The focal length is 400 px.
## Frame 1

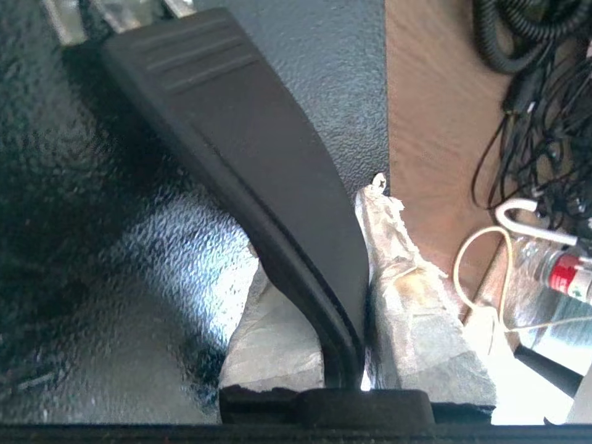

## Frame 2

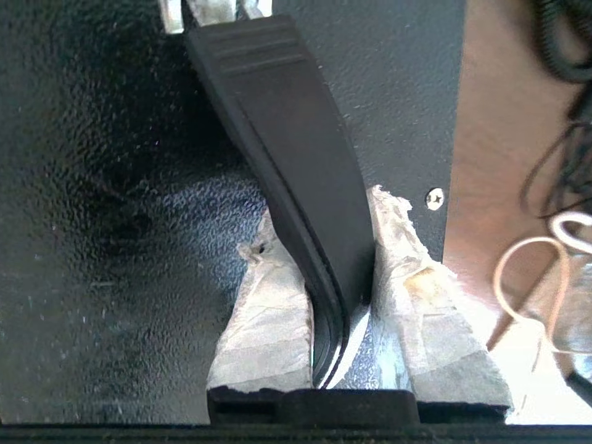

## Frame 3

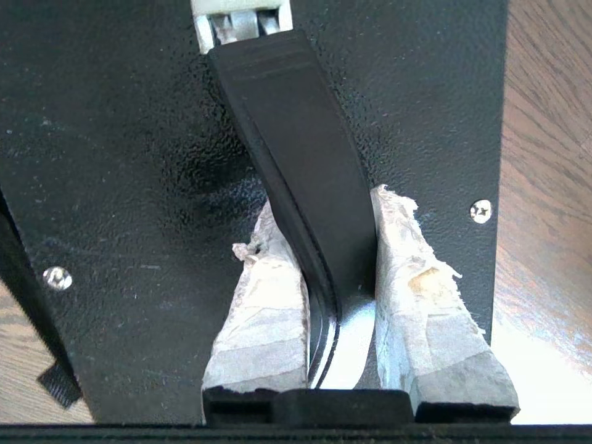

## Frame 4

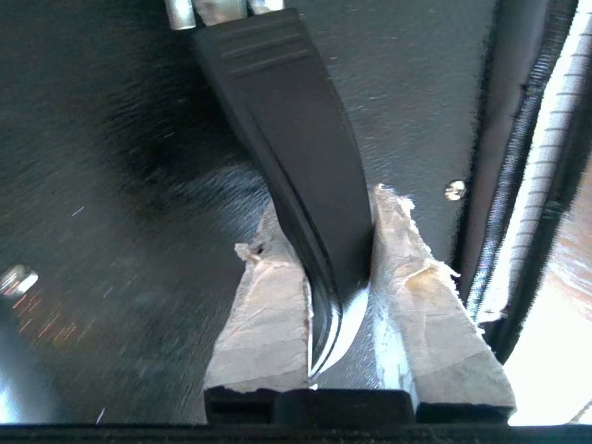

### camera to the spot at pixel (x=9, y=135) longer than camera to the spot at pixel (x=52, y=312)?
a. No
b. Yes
a

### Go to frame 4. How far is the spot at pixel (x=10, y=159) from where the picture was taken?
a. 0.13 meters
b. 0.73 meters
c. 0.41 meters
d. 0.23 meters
d

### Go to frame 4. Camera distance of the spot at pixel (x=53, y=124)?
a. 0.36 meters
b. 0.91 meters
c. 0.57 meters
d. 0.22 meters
d

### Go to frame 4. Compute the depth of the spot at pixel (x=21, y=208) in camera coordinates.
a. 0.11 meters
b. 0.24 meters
b

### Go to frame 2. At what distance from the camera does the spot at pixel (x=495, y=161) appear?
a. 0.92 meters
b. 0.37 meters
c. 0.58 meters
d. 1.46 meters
c

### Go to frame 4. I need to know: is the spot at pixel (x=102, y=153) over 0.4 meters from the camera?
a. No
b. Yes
a

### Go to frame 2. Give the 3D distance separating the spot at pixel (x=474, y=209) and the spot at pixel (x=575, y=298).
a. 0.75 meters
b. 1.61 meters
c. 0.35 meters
c

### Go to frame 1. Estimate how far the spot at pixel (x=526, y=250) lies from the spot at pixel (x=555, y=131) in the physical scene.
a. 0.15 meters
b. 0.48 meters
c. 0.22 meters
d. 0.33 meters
c

